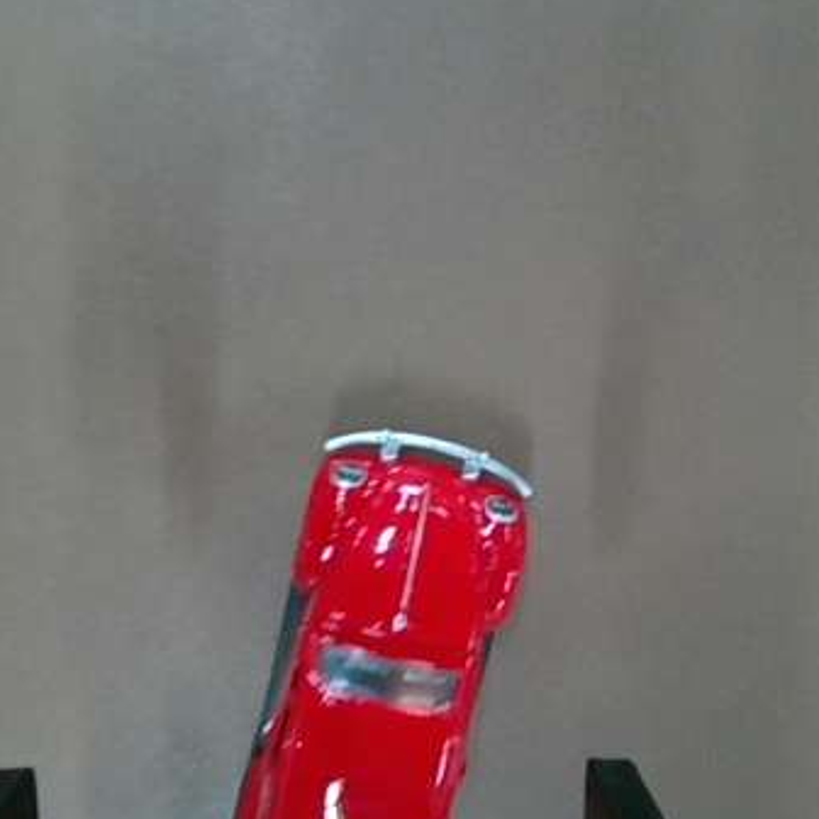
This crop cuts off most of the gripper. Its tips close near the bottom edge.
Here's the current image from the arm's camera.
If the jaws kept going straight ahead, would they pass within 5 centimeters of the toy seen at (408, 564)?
yep
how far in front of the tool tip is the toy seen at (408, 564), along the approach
That'd be 1.6 centimeters.
